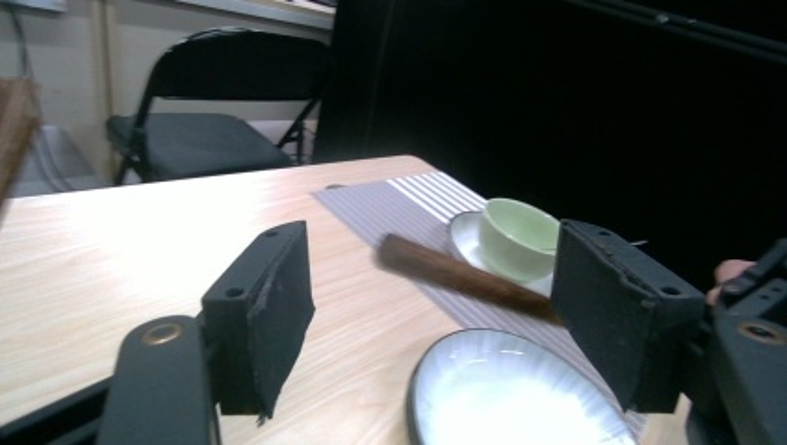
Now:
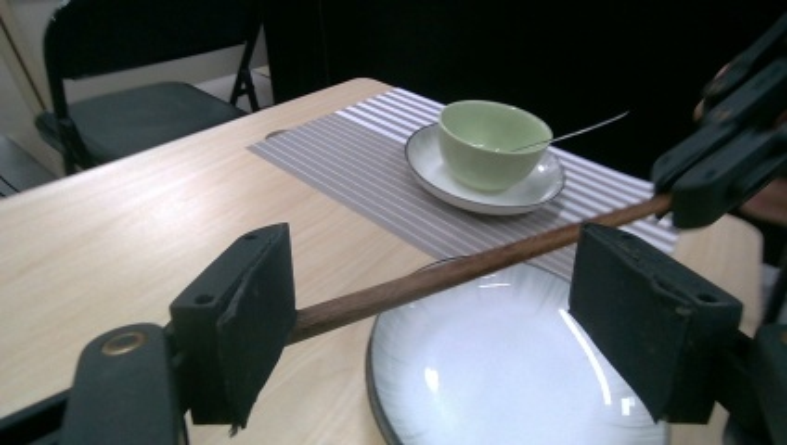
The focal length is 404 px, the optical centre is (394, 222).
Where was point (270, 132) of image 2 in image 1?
[330, 184]
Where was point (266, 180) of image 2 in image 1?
[324, 225]
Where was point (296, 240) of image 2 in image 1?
[344, 281]
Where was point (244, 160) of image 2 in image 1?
[305, 203]
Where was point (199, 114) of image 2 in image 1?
[250, 149]
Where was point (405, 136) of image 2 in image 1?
[445, 215]
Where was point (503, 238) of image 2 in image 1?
[522, 322]
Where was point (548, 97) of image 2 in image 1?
[564, 208]
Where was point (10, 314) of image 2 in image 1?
[105, 287]
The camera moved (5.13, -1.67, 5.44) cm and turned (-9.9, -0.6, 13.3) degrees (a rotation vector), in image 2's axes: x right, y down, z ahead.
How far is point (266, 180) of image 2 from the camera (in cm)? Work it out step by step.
In image 1: (324, 225)
Lens distortion: small
With the camera's turn undone = (324, 225) rotated by (9.9, 0.6, -13.3) degrees = (322, 171)
Shift in x = 322 − 266 = 56 px
Pixels from centre = 322 − 394 = -72 px
Depth = (focal length × move right − pixels from centre × move ahead) ÷ shift = (404 × 5.13 − (-72) × 5.44) ÷ 56 = (2072.52 − (-391.68)) ÷ 56 = 2464.2 ÷ 56 = 44.0 cm
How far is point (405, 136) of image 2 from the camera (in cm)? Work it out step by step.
In image 1: (445, 215)
Lens distortion: small
With the camera's turn undone = (445, 215) rotated by (9.9, 0.6, -13.3) degrees = (439, 132)
Shift in x = 439 − 405 = 34 px
Pixels from centre = 439 − 394 = 45 px
Depth = (focal length × move right − pixels from centre × move ahead) ÷ shift = (404 × 5.13 − 45 × 5.44) ÷ 34 = (2072.52 − 244.8) ÷ 34 = 1827.72 ÷ 34 = 53.8 cm
